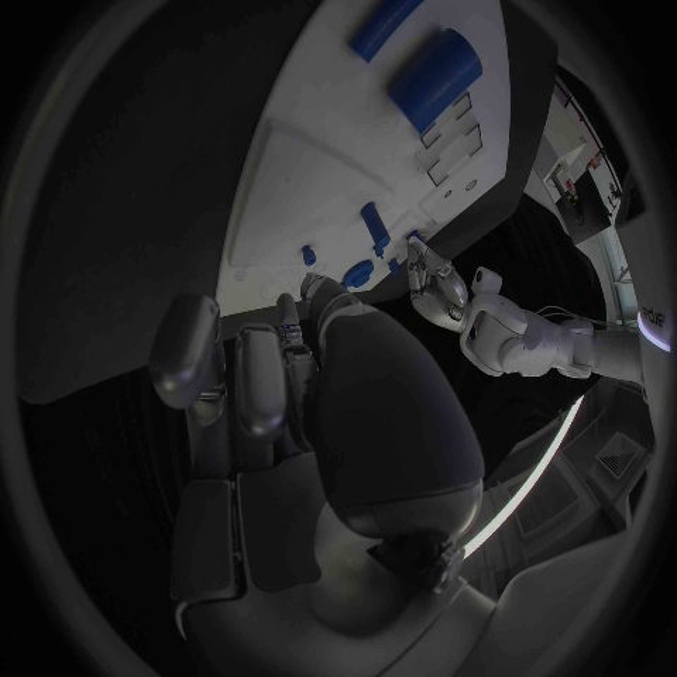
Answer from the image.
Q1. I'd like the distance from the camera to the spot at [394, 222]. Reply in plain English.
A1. The z-distance from the camera to the spot at [394, 222] is 23.6 cm.

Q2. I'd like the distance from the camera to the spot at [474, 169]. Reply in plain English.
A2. The z-distance from the camera to the spot at [474, 169] is 17.5 cm.

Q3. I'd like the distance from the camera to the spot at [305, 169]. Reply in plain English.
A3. The z-distance from the camera to the spot at [305, 169] is 10.4 cm.

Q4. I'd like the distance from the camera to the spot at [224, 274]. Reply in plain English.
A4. The z-distance from the camera to the spot at [224, 274] is 16.5 cm.

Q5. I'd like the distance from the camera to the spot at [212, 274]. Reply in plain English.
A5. The z-distance from the camera to the spot at [212, 274] is 16.3 cm.

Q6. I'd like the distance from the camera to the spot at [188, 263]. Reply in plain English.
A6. The z-distance from the camera to the spot at [188, 263] is 13.3 cm.

